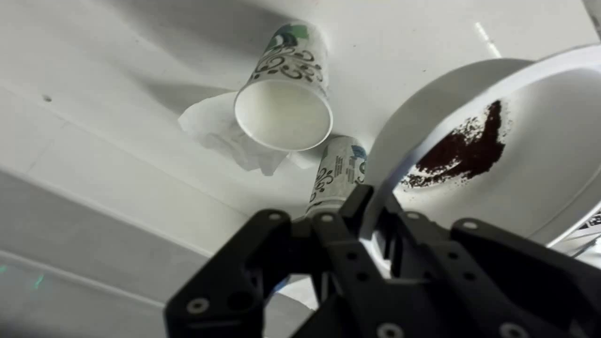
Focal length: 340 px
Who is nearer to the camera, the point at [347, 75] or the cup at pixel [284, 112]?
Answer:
the cup at pixel [284, 112]
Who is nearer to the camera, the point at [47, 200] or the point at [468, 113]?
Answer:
the point at [468, 113]
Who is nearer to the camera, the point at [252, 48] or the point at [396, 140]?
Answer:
the point at [396, 140]
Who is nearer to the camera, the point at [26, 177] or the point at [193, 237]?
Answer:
the point at [26, 177]
